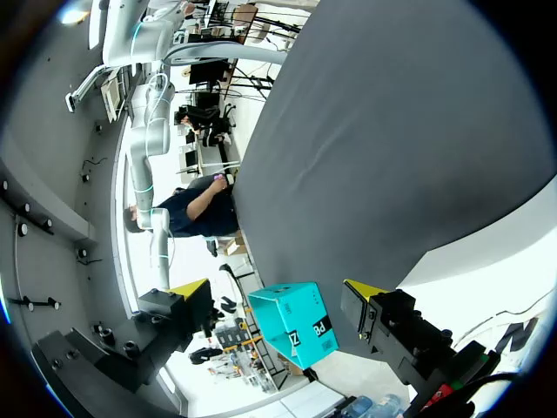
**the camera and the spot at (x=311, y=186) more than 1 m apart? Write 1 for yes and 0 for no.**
0

